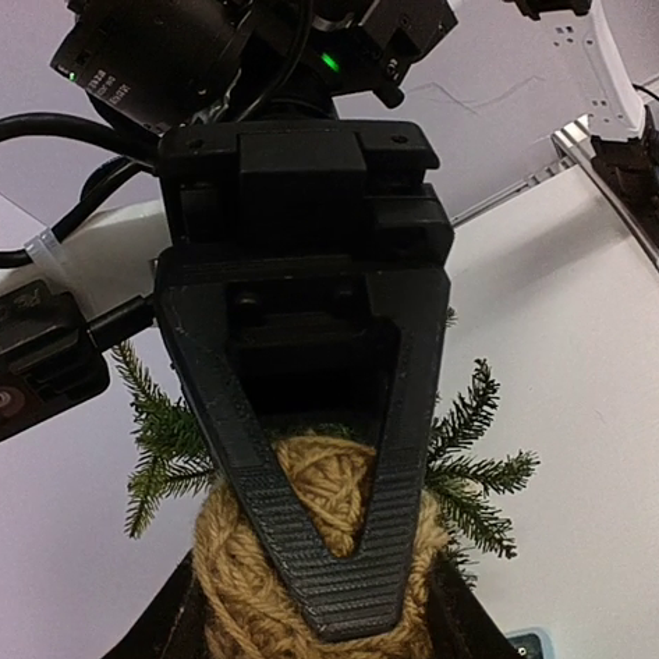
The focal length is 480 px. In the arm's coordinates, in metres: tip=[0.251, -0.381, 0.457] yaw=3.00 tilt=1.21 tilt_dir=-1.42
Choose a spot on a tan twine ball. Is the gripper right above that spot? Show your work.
Tan twine ball: pixel (257, 630)
Where the gripper would land: (315, 571)
Error right in the image ≈ 0.005 m (measured in the arm's xy plane; from this camera angle, the point appears left of the landing spot)
Error up in the image ≈ -0.014 m
Image right, in the arm's axes = (cos(yaw), sin(yaw)) = (cos(3.00), sin(3.00)) = (-0.990, 0.141)
Image up, in the arm's axes = (-sin(yaw), cos(yaw)) = (-0.141, -0.990)
Move = error right × image right + error up × image up = 0.005 × (-0.990, 0.141) + (-0.014) × (-0.141, -0.990) = (-0.003, 0.015) m
Target = tip + move = (0.251, -0.381) + (-0.003, 0.015) = (0.248, -0.366) m
Distance to move = √((-0.003)² + 0.015²) = 0.015 m
Lined up (within 0.02 m)? 0.015 < 0.02, so yes
